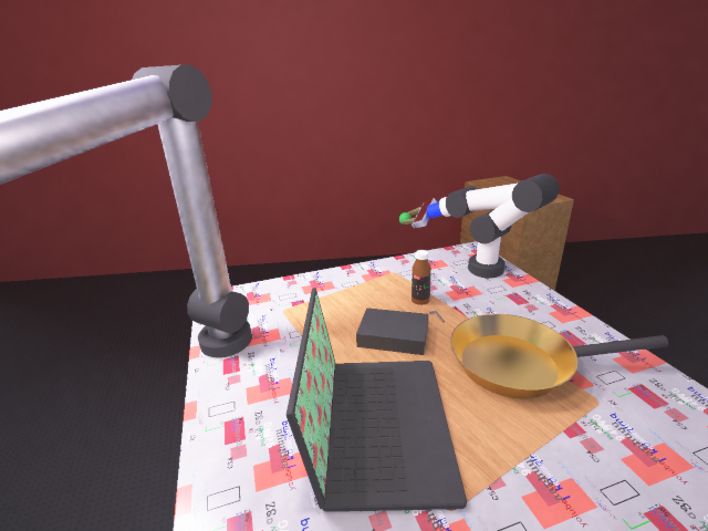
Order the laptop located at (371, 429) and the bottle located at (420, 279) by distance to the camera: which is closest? laptop
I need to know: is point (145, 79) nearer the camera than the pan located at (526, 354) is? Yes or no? yes
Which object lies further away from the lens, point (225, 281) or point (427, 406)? point (225, 281)
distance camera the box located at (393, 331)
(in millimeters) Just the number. 875
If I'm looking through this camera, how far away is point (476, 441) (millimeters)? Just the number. 656
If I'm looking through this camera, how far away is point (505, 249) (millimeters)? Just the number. 2582
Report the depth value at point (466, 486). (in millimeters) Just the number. 588
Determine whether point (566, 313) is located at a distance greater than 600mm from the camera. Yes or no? yes
